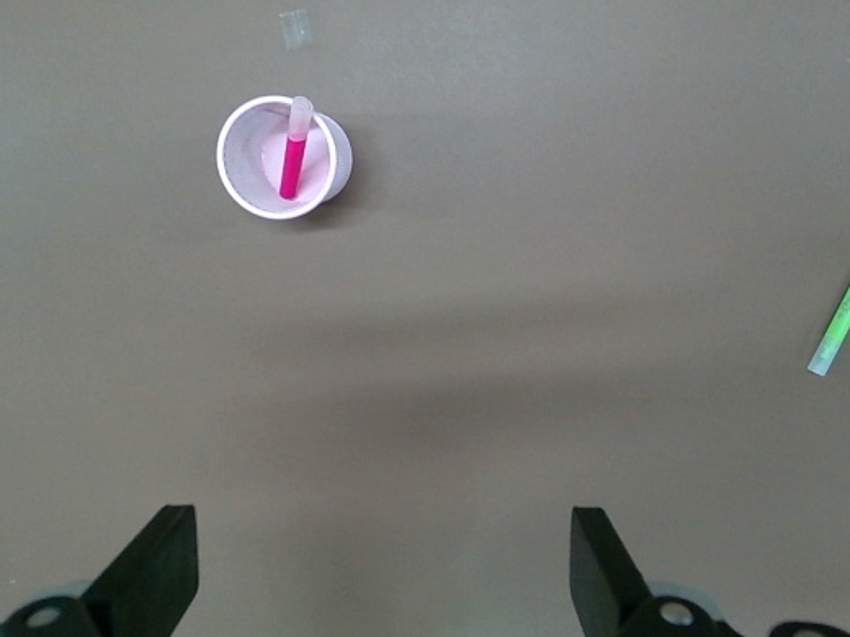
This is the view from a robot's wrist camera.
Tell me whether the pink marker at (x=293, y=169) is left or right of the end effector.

I'd say left.

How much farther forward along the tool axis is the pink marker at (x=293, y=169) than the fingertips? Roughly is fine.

Approximately 361 mm.

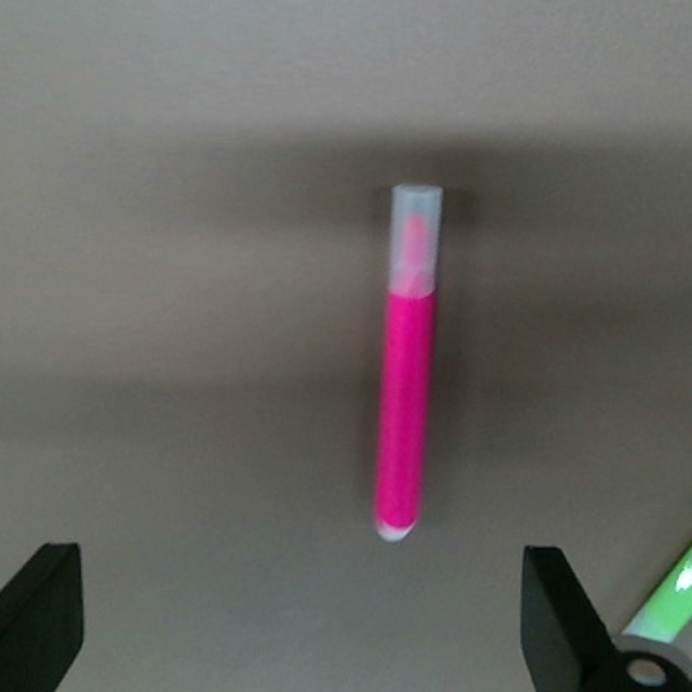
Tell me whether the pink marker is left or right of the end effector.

I'd say right.

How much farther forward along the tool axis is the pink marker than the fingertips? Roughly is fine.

Approximately 98 mm.

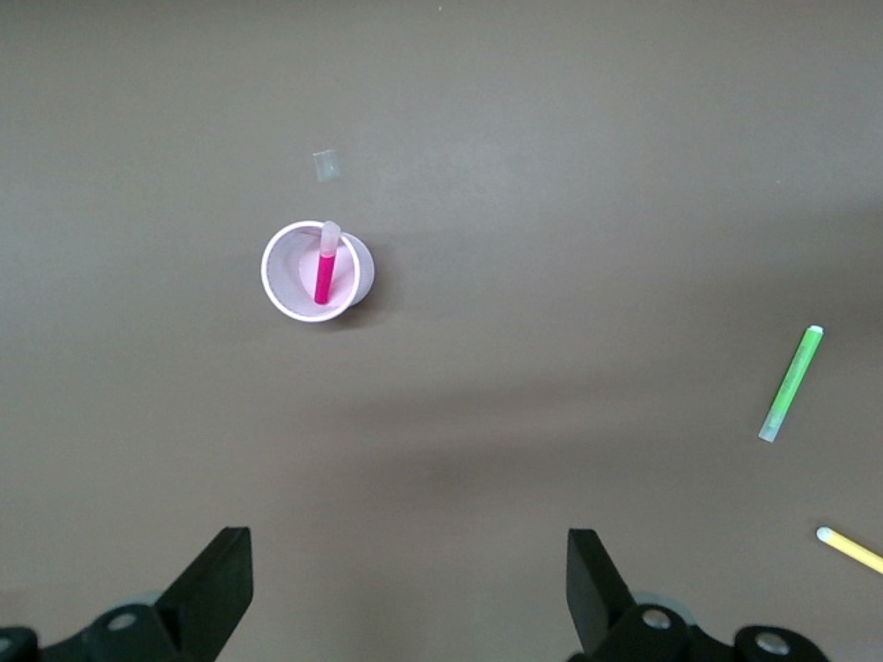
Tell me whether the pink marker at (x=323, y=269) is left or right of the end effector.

I'd say left.

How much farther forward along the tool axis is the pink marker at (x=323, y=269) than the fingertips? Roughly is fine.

Approximately 355 mm.

